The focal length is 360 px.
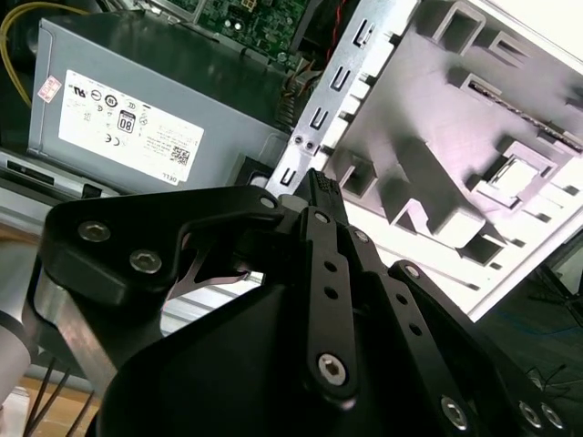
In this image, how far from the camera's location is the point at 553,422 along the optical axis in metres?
0.077

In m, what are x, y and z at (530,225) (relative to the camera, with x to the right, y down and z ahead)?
(0.280, 0.010, 0.417)

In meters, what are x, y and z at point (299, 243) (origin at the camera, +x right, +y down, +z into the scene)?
(0.002, 0.008, 0.105)

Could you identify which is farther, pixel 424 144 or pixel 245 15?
pixel 424 144

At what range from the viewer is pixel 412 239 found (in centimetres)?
43.4

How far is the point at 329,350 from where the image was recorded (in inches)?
2.66

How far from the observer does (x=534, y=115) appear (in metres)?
0.342

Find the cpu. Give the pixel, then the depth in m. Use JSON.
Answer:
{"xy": [515, 174], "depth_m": 0.362}

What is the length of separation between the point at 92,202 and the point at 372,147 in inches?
12.56

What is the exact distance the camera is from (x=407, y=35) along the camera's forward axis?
31.2 centimetres

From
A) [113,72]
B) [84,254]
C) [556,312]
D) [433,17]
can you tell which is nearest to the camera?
[84,254]

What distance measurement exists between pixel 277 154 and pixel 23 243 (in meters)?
0.417

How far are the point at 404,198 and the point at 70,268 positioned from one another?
0.332 meters

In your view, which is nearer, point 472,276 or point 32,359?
point 32,359

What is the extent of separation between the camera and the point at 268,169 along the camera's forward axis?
0.212 meters

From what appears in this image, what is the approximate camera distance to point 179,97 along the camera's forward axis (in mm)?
197

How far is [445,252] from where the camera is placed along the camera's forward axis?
442mm

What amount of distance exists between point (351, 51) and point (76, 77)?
146 millimetres
